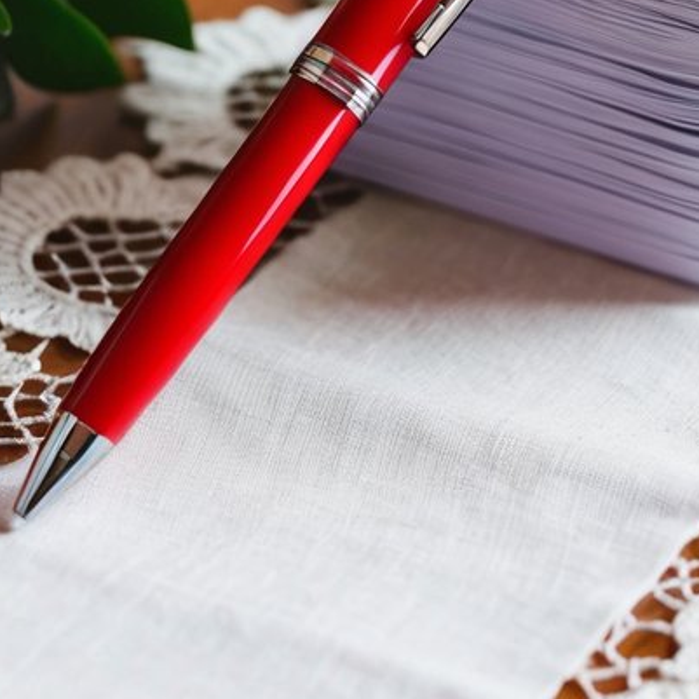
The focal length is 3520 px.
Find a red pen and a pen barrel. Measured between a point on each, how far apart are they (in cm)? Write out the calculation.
Red pen: at (326, 100), depth ≈ 52.1 cm
Pen barrel: at (210, 255), depth ≈ 51.4 cm
Offset across the image ≈ 2.8 cm
Depth offset = 52.1 − 51.4 = 0.7 cm
Distance = √(offset across the image² + depth offset²) = √(2.8² + 0.7²) = 2.9 cm
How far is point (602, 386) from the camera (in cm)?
53.3
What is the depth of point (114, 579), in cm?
48.8
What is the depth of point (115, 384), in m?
0.51
